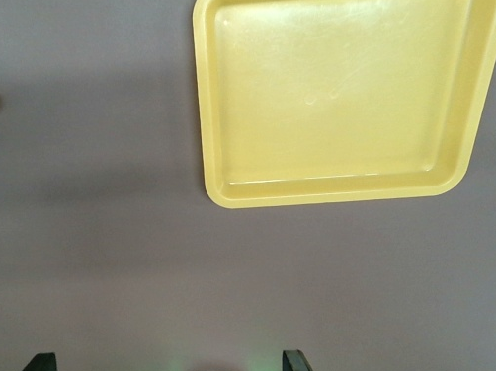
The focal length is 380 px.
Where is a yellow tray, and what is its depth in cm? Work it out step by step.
Position in the image: (342, 89)
Edges: (199, 94), (485, 94)
Size in the image = 485 - 199 = 286 px
Real size ≈ 32.9 cm
Distance = focal length * real size / size in the image = 380 * 32.9 / 286 = 43.7 cm
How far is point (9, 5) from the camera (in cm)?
42.7
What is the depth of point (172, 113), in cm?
47.9
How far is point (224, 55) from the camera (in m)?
0.447
